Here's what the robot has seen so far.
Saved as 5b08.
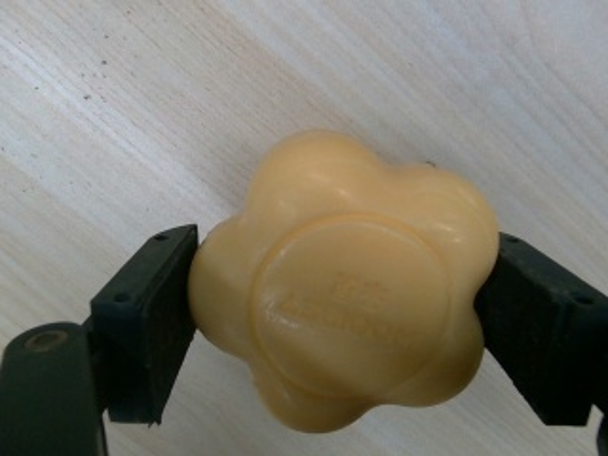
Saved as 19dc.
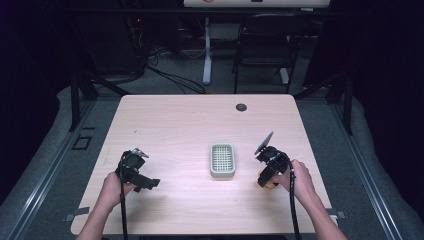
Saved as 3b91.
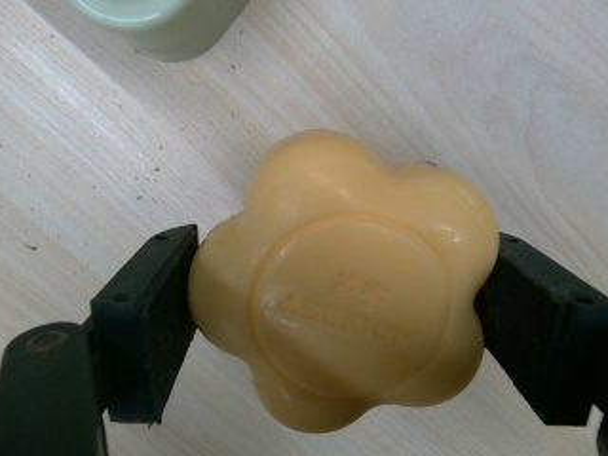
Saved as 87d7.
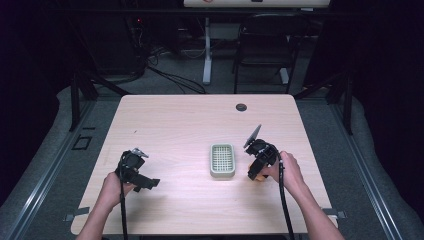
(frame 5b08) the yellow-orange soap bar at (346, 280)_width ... 5.8 cm
